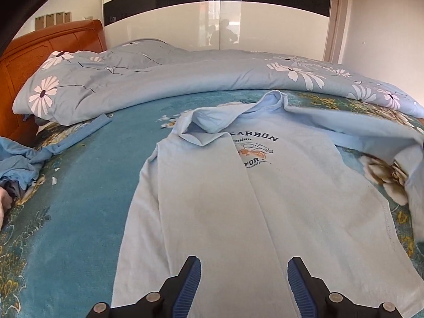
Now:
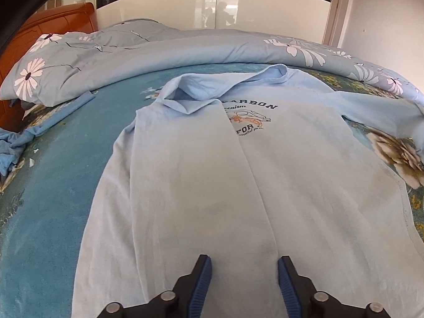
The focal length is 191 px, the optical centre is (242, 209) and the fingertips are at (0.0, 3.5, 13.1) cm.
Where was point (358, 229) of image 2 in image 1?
[343, 244]
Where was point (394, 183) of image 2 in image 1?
[378, 203]
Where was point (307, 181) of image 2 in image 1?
[302, 207]
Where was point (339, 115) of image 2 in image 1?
[332, 144]
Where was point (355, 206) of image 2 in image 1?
[342, 225]
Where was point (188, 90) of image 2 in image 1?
[199, 123]
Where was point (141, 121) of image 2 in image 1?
[163, 153]
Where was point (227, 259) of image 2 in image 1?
[239, 270]
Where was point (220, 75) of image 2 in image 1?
[226, 106]
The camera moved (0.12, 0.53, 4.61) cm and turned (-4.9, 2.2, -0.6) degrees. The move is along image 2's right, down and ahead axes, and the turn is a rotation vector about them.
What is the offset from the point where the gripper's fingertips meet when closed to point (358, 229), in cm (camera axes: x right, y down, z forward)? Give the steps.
In image 1: (343, 244)
Lens distortion: too large to triangulate
Depth by eye ≈ 13.7 cm
Right of the camera ≈ 9.6 cm
Down from the camera ≈ 1.7 cm
Offset = (right, down, depth) − fingertips = (9.6, 1.7, 13.7) − (0.0, 3.5, 13.1) = (9.6, -1.8, 0.6) cm
Between the fingers? no
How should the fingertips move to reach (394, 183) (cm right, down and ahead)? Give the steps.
In image 1: (378, 203)
Lens distortion: too large to triangulate
Depth by eye ≈ 15.9 cm
Right of the camera ≈ 16.7 cm
Down from the camera ≈ -2.8 cm
Offset = (right, down, depth) − fingertips = (16.7, -2.8, 15.9) − (0.0, 3.5, 13.1) = (16.7, -6.3, 2.8) cm
Between the fingers? no
